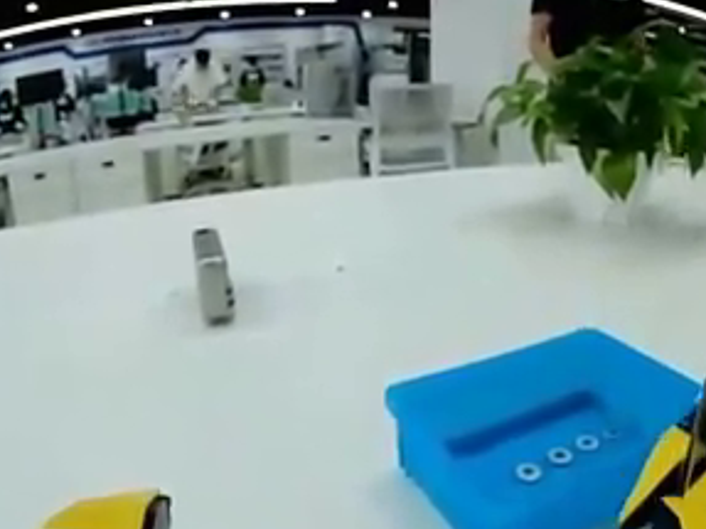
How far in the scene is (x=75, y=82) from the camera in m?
4.88

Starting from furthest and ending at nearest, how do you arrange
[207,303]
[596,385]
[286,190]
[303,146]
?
[303,146] > [286,190] > [207,303] > [596,385]

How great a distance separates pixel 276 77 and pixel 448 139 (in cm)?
277.7

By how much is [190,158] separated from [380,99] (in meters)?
2.12

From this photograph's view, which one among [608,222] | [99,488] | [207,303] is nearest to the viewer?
[99,488]

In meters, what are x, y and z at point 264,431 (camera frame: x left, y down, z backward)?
(0.063, 0.115, -0.342)

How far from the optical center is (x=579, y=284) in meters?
0.55

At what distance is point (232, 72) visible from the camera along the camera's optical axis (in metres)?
5.04

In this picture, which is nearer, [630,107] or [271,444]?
[271,444]

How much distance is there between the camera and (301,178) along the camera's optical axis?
2.82 meters

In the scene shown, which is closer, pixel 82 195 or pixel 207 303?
pixel 207 303

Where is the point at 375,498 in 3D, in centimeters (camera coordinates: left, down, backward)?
(-1.0, 13.4, -27.8)

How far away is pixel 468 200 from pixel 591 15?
3.252 ft

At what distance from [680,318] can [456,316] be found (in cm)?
23.2

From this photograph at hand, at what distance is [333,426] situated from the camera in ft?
1.13

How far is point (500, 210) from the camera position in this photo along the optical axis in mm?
868

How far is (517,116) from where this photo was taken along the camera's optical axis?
74.3cm

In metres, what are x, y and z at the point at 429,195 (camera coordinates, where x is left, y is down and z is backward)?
(-0.145, -0.132, -0.982)

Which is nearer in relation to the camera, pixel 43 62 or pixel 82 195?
pixel 82 195

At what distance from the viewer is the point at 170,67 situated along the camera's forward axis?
497.3 centimetres

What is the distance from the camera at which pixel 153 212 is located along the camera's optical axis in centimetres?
97.4

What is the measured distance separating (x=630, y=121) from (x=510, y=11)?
262.1 cm

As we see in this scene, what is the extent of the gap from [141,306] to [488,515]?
0.47 meters
